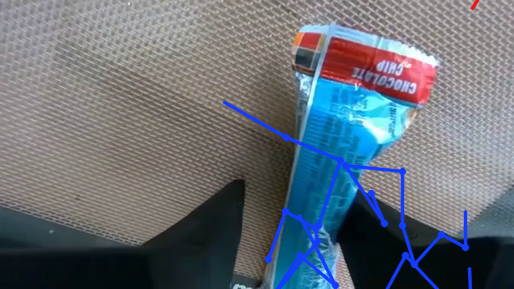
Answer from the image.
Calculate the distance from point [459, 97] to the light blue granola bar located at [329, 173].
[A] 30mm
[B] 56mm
[B]
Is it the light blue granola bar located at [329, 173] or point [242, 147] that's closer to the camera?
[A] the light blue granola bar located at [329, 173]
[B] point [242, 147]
[A]
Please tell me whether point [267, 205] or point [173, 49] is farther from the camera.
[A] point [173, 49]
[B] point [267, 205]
[B]
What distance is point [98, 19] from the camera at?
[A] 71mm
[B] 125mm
[A]
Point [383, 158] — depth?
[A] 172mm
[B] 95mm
[B]
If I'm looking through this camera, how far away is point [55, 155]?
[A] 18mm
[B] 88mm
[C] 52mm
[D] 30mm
[B]
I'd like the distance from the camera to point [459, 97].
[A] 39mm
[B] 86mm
[B]
